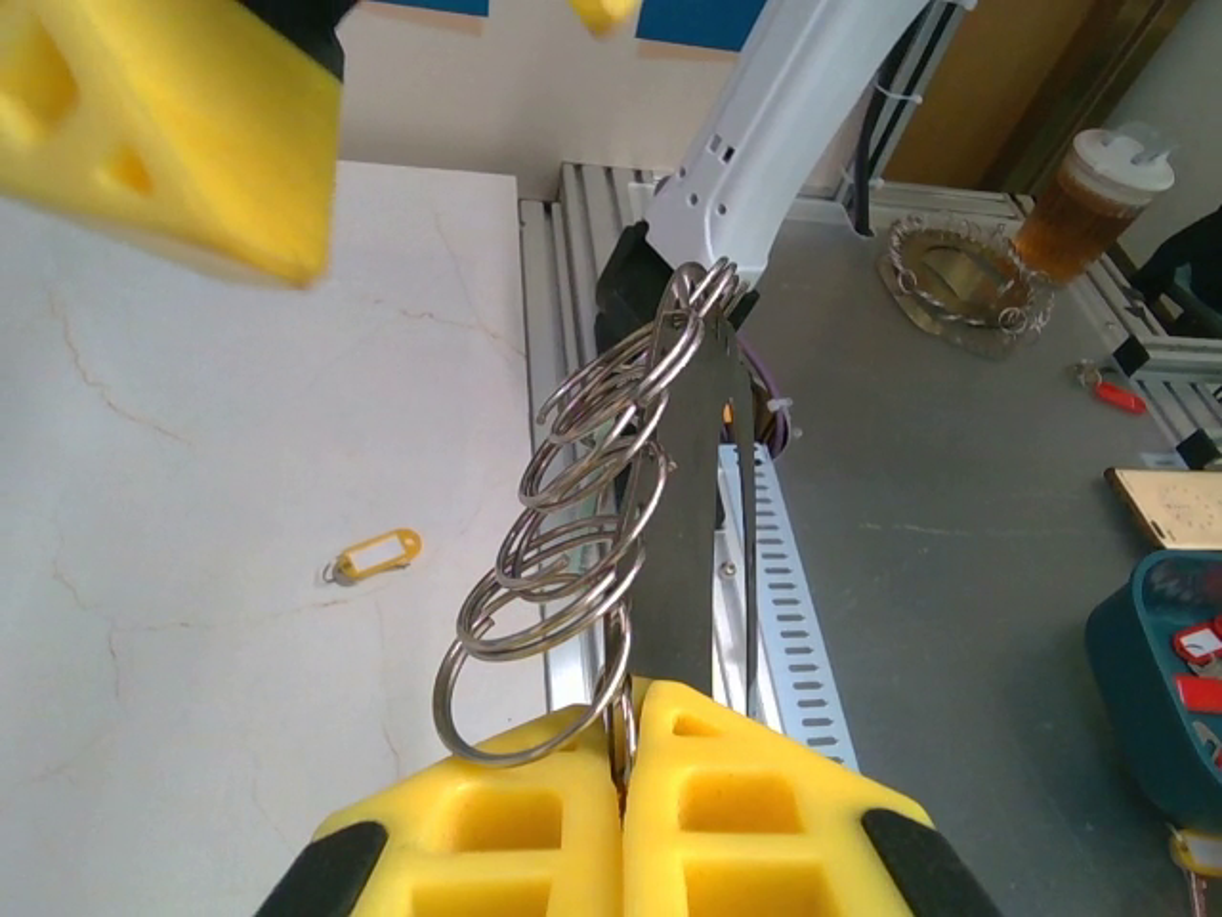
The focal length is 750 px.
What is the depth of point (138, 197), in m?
0.08
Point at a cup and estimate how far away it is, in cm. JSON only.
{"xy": [1098, 191], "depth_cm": 66.2}
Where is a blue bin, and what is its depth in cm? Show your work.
Position in the image: (1165, 669)
Endpoints: (1154, 554), (1154, 801)
Size in pixels = 801 − 554 = 247 px
True size ≈ 14.5 cm
Distance from the camera = focal length × true size ÷ size in pixels = 750 × 14.5 ÷ 247 = 44.0 cm
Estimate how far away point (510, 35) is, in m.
0.63
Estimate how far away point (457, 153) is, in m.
0.70
